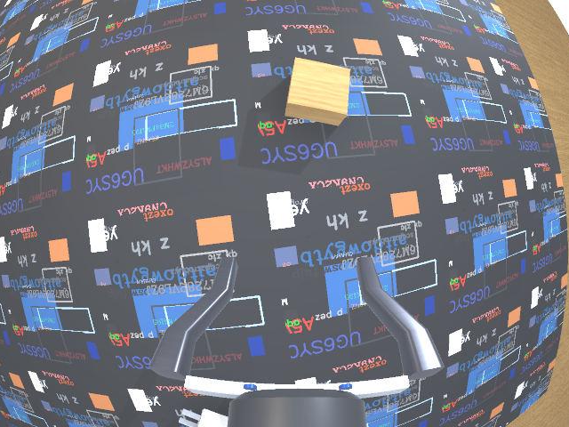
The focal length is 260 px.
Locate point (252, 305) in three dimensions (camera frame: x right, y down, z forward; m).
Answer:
(-0.025, 0.072, 0.197)

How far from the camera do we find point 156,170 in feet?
0.643

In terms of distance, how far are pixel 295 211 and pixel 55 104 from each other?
10.90 inches

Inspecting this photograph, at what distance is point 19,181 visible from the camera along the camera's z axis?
180mm

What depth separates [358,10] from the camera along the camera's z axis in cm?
22.3

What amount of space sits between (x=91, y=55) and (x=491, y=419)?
2.287 ft

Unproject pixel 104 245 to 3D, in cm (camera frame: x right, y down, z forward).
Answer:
(-15.4, 2.8, 18.8)

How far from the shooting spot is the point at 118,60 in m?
0.197

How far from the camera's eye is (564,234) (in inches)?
9.47

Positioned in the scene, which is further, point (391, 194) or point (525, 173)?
point (525, 173)

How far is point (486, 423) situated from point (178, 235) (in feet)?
1.568

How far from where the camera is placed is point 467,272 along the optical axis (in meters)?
0.217

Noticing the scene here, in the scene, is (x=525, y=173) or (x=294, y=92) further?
(x=525, y=173)

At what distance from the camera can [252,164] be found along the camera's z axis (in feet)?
0.667

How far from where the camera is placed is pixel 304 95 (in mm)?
185

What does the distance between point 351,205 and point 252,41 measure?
176 millimetres
